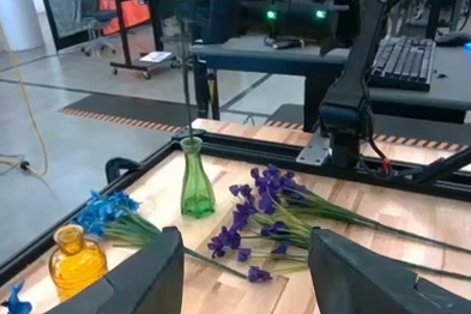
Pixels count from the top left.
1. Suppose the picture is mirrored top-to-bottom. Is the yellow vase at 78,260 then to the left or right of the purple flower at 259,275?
Left
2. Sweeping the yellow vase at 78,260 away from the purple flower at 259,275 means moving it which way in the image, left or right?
Left
